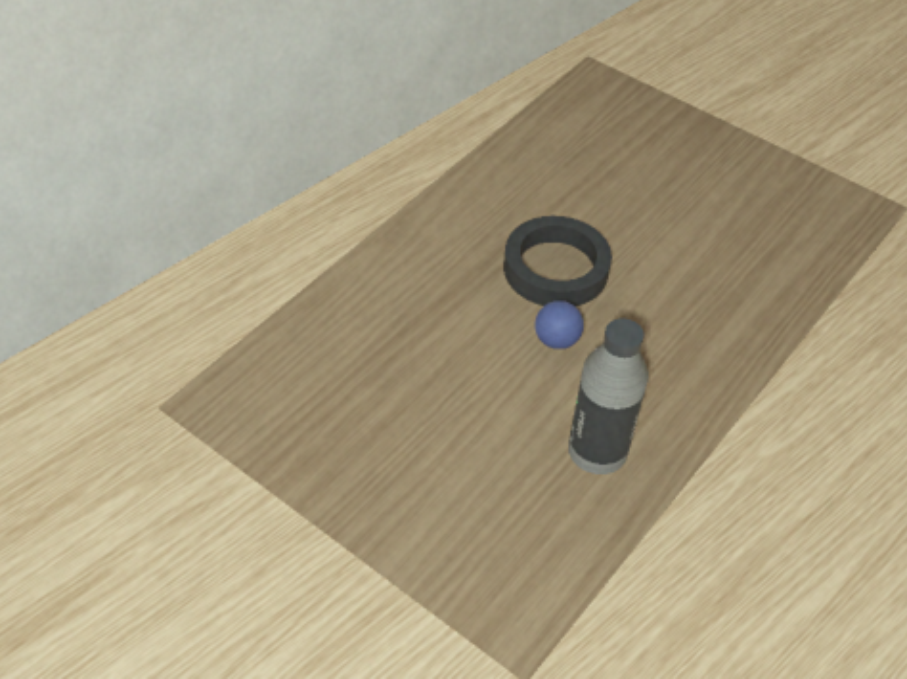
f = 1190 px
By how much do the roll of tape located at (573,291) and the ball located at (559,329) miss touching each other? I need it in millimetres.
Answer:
19
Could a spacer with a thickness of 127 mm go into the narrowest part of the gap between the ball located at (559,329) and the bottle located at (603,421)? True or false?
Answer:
False
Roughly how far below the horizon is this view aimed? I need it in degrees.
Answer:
49
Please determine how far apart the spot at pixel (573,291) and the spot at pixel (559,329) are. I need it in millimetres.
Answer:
65
